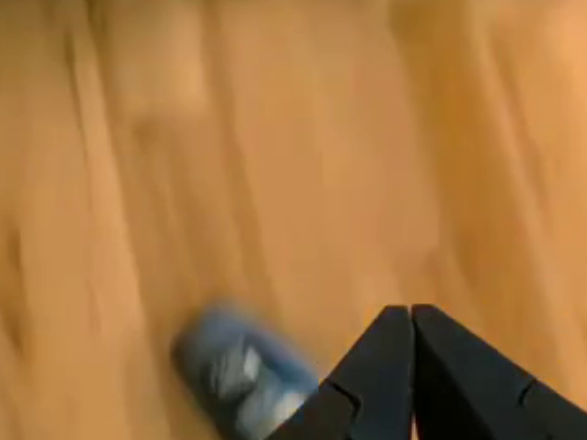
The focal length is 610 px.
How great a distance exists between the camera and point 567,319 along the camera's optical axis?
9.63 inches

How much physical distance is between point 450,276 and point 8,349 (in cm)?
18.0

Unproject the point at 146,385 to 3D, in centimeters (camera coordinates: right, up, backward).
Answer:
(-5.7, -6.5, -24.8)

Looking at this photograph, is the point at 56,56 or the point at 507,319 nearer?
the point at 507,319

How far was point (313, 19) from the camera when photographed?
272mm

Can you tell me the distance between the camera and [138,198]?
260 millimetres

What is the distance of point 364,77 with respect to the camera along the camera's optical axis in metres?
0.27

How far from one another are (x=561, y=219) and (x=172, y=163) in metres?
0.17

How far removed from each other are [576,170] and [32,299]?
0.23 meters

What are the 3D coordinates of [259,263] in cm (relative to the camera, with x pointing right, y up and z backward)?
(-1.3, -1.8, -25.4)

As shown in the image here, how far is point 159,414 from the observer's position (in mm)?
245

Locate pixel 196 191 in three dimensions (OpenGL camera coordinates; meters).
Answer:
(-0.040, 0.012, -0.260)

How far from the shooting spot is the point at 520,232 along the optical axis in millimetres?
252

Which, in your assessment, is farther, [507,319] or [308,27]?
[308,27]

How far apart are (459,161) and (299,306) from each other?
93 mm

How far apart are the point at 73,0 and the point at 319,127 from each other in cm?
12.2

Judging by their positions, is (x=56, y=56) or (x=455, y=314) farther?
(x=56, y=56)

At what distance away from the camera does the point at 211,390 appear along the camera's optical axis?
21.9 centimetres

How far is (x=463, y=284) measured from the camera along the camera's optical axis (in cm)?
24.9

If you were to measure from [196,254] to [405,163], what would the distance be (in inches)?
3.78

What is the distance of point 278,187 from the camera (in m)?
0.26
